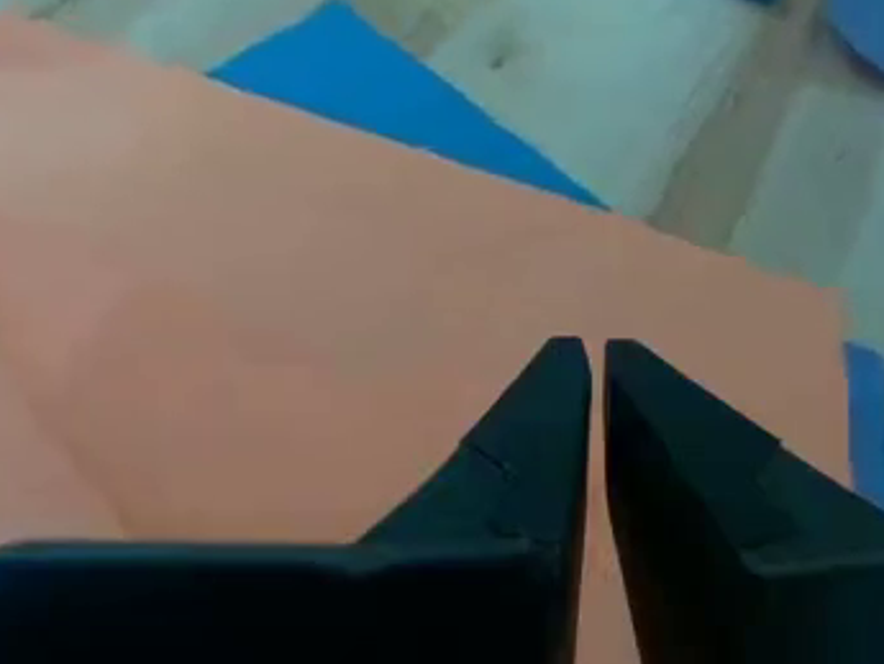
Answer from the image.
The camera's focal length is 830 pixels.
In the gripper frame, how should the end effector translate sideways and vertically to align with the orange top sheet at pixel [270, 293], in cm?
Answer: 8 left / 4 down
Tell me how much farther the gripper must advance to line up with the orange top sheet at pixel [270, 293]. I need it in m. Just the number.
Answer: 0.13
